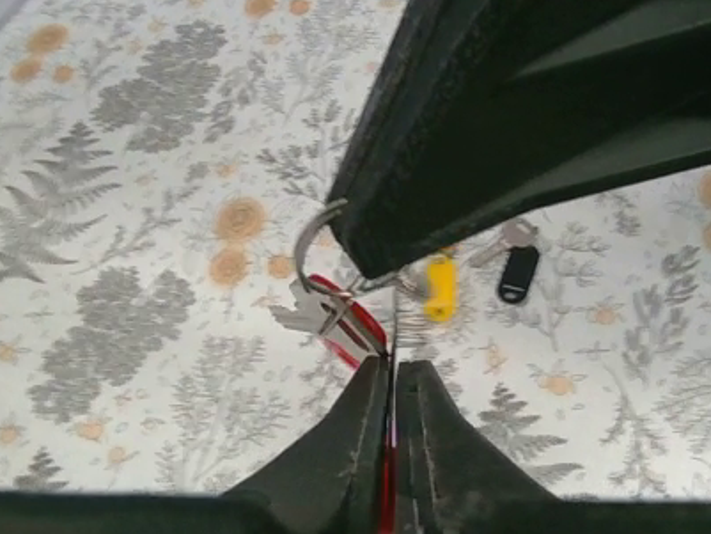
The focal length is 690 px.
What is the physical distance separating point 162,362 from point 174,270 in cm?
7.3

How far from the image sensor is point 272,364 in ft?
1.521

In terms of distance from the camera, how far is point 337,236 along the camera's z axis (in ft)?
0.368

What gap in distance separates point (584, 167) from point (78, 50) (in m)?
0.644

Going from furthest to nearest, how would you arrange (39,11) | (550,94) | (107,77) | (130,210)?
(39,11) → (107,77) → (130,210) → (550,94)

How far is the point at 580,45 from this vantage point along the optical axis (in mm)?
95

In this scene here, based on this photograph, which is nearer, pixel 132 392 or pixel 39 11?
pixel 132 392

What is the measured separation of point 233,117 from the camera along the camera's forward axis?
0.583 meters

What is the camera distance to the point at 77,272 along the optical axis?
1.729 ft

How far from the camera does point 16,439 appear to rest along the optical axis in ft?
1.527

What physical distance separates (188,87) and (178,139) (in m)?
0.057

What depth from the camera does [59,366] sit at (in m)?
0.489

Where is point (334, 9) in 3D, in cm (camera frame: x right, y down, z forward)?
(-1.8, -23.2, 63.3)

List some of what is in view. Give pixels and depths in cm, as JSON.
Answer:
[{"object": "dark-headed key", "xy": [518, 274], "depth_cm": 46.4}, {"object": "yellow-headed key", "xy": [438, 288], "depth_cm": 46.6}]

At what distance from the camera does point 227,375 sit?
0.465m

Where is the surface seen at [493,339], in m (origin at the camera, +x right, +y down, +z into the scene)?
(0.091, 0.048, 0.447)

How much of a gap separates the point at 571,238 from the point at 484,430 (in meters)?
0.152

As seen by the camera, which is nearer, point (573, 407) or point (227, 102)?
point (573, 407)
